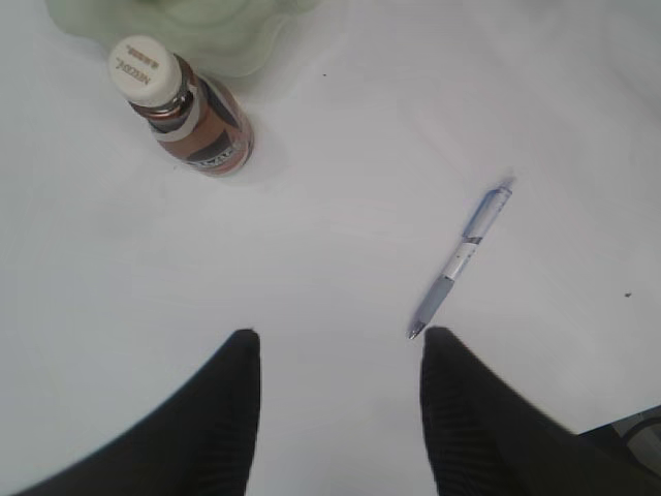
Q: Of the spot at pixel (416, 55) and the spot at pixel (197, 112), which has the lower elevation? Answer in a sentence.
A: Of the spot at pixel (416, 55) and the spot at pixel (197, 112), the spot at pixel (416, 55) is lower.
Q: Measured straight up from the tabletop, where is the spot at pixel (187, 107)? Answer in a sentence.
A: Relative to the tabletop, the height of the spot at pixel (187, 107) is 132 mm.
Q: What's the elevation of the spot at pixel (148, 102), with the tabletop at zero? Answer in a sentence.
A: The spot at pixel (148, 102) is 155 mm above the tabletop.
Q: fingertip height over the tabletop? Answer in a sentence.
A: The fingertips are 283 mm off the tabletop.
